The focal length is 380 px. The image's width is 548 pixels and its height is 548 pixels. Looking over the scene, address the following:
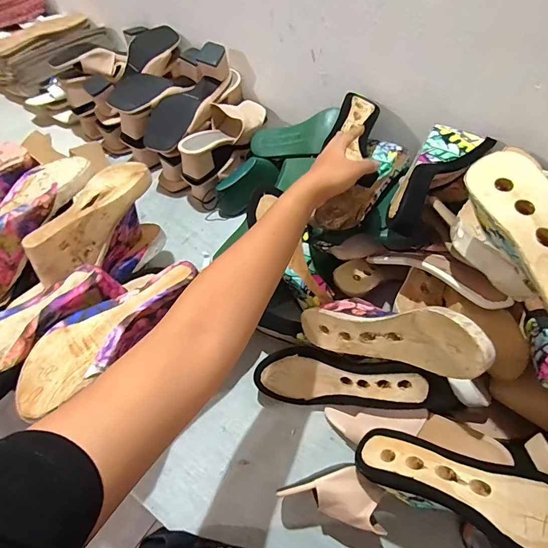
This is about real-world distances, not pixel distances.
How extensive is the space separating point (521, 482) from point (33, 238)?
617 mm

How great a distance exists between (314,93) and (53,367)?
24.81 inches

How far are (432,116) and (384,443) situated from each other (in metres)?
0.501

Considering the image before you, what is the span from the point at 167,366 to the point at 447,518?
449 mm

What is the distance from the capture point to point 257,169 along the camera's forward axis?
0.757 metres

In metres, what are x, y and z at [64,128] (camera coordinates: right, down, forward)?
(-0.520, -0.362, 0.941)

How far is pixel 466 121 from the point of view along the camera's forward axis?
0.592 m

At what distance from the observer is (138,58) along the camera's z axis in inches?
32.10

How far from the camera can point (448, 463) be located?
40.7 centimetres

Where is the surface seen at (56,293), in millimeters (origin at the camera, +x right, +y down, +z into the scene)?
(-252, 23, 438)

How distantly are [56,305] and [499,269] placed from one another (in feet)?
1.624

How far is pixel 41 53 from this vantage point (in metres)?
0.903

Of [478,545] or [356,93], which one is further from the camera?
[356,93]

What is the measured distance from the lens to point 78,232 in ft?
1.676

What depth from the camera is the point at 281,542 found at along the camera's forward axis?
1.591 feet

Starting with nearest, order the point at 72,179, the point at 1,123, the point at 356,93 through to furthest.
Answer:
the point at 72,179
the point at 356,93
the point at 1,123

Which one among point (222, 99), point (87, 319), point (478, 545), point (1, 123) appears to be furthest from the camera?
point (1, 123)

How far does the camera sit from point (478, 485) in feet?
1.280

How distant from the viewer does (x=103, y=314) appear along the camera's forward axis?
41.1 centimetres

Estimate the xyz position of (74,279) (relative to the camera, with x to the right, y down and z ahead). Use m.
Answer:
(-0.237, 0.006, 0.449)

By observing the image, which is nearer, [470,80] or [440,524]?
[440,524]

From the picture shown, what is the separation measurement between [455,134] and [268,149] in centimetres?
34.8

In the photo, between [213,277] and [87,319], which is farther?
[87,319]
